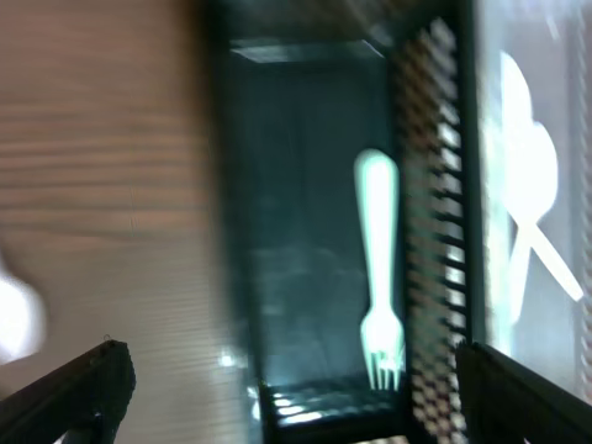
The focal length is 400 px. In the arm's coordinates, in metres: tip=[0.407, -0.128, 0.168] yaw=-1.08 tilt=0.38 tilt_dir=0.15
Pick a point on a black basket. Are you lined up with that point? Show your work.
Black basket: pixel (343, 74)
Spot straight below the gripper: (254, 249)
Gap right in the image ≈ 0.057 m
Gap up in the image ≈ 0.113 m
Image right, in the arm's axes = (cos(yaw), sin(yaw)) = (cos(-1.08), sin(-1.08)) = (0.471, -0.882)
Image up, in the arm's axes = (-sin(yaw), cos(yaw)) = (0.882, 0.471)
Move = gap right × image right + gap up × image up = 0.057 × (0.471, -0.882) + 0.113 × (0.882, 0.471) = (0.127, 0.003) m
Target = tip + move = (0.407, -0.128) + (0.127, 0.003) = (0.534, -0.125) m
Distance to move = √(0.127² + 0.003²) = 0.127 m
Lined up (within 0.02 m)? 0.127 ≥ 0.02, so no
